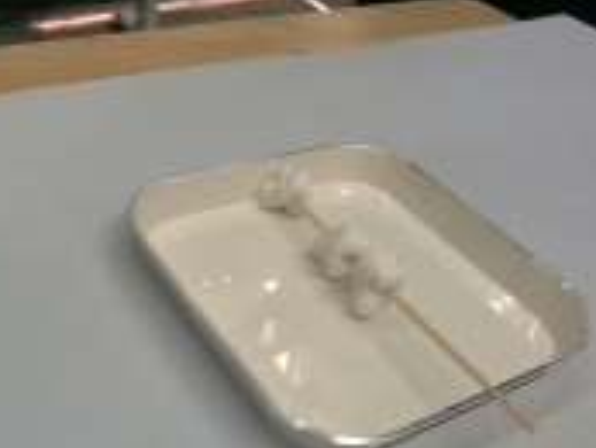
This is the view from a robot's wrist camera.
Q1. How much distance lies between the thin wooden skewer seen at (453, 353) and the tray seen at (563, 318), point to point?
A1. The distance separating the thin wooden skewer seen at (453, 353) and the tray seen at (563, 318) is roughly 5.6 centimetres.

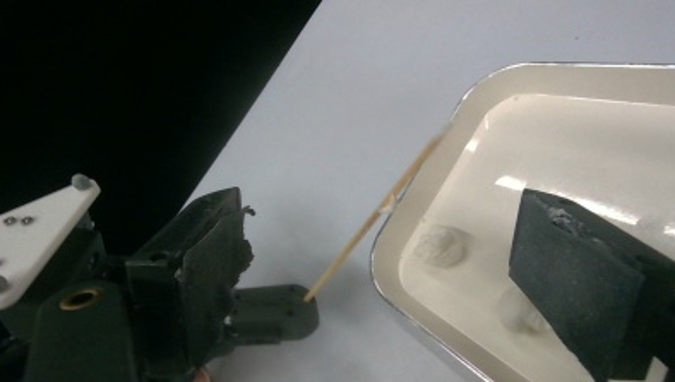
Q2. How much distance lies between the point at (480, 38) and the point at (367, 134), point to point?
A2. The distance separating the point at (480, 38) and the point at (367, 134) is roughly 10.6 centimetres.

